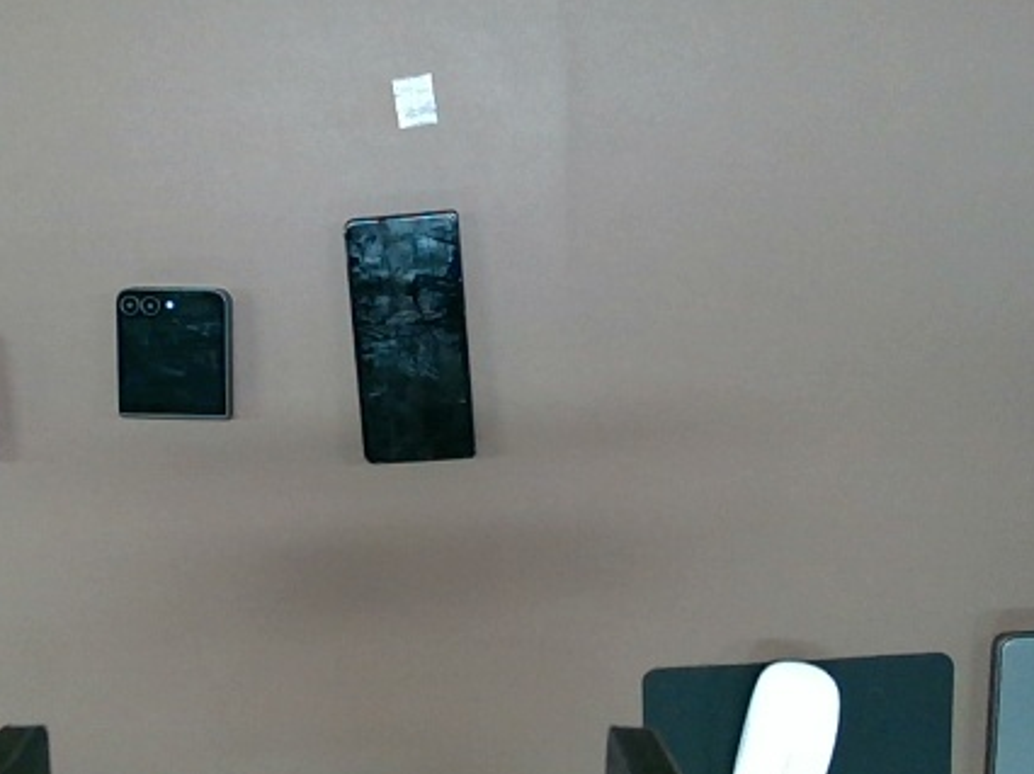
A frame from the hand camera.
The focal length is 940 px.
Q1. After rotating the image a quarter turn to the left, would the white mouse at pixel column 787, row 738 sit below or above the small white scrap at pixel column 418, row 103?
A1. Above.

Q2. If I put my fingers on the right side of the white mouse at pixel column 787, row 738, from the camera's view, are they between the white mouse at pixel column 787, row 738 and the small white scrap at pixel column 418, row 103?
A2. No.

